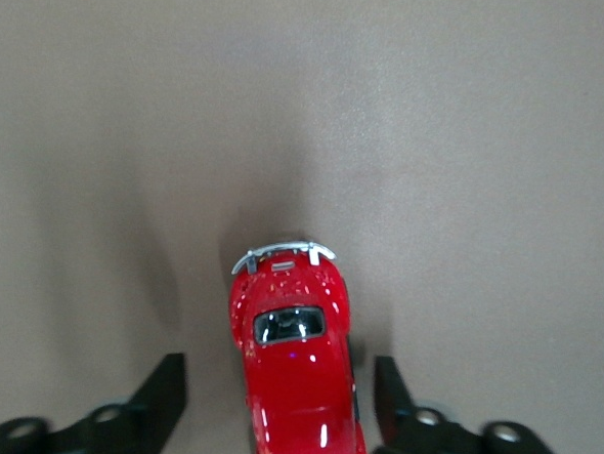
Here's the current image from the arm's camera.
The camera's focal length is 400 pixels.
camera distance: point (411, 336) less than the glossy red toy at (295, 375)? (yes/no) No.
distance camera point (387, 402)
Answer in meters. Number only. 0.127
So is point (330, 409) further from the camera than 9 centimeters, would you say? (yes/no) Yes.
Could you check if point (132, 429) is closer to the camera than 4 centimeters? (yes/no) No.
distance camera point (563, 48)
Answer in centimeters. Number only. 15.8
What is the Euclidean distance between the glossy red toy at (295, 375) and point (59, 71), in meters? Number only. 0.144
